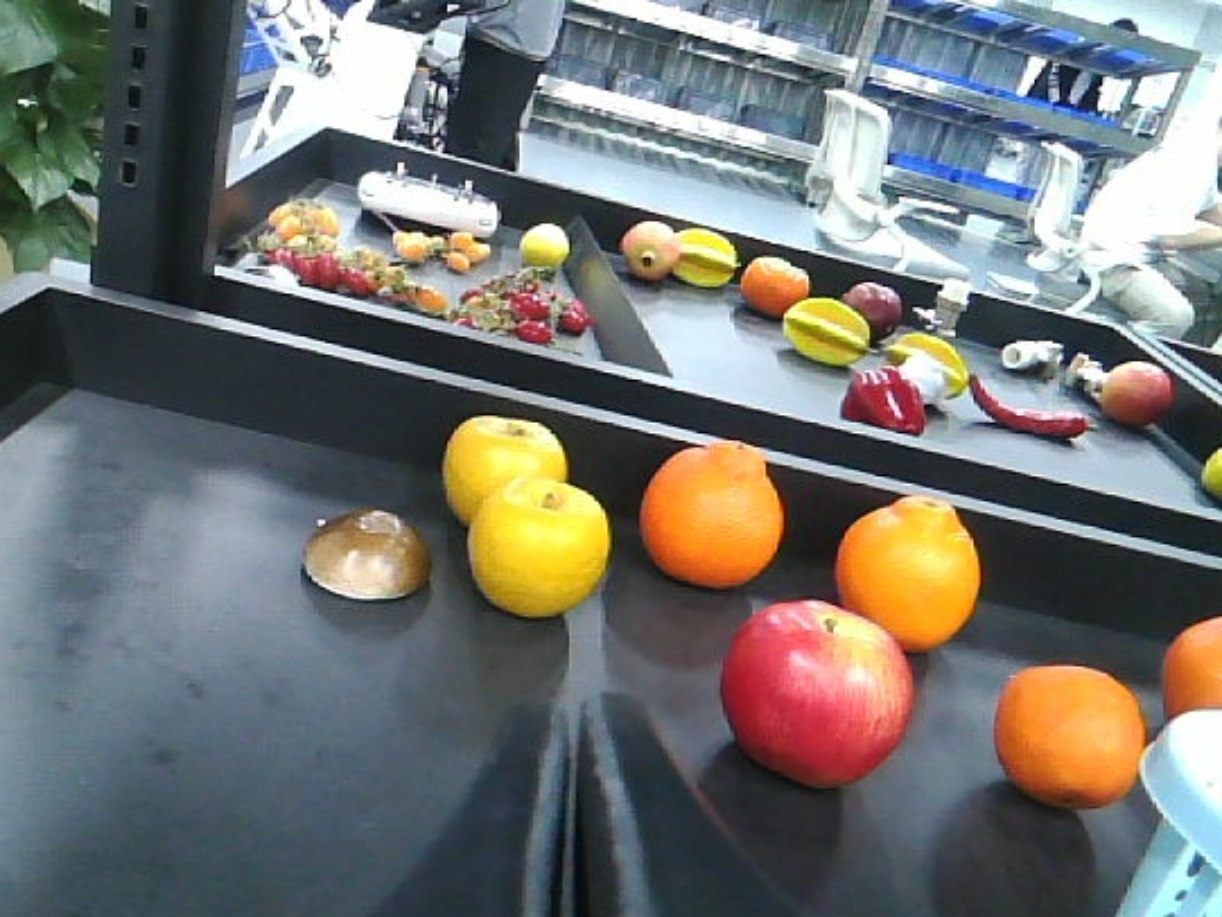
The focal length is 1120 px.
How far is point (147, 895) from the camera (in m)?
0.417
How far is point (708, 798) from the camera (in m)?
0.555
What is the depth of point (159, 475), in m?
0.700
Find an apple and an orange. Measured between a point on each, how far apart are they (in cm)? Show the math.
Apple: at (814, 676), depth ≈ 53.5 cm
Orange: at (909, 570), depth ≈ 69.6 cm
Gap in the image plane ≈ 10.3 cm
Depth gap = 69.6 - 53.5 = 16.1 cm
Straight-line distance = √(gap in the image plane² + depth gap²) = √(10.3² + 16.1²) = 19.1 cm
